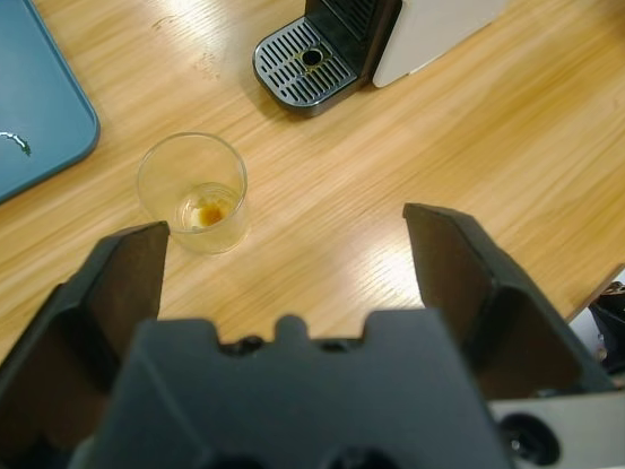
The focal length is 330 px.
The perforated metal drip grate at x=298, y=64 width? In meters, please. A rough figure will do. Roughly 0.08 metres
Which sits in front relative to the camera, the coffee machine at x=383, y=14 or the tray? The coffee machine
